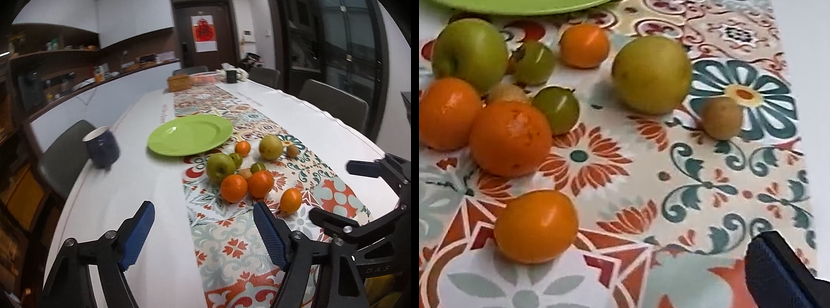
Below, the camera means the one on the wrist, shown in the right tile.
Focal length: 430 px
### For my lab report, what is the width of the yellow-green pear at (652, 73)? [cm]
4.9 centimeters

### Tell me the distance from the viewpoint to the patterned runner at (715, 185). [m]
0.233 meters

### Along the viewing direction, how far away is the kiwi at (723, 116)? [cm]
24.7 centimeters

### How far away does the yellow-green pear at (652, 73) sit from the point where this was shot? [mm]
247 millimeters

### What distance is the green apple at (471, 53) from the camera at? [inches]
9.7 inches

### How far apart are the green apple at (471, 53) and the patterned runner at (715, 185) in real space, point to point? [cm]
16.0 centimeters

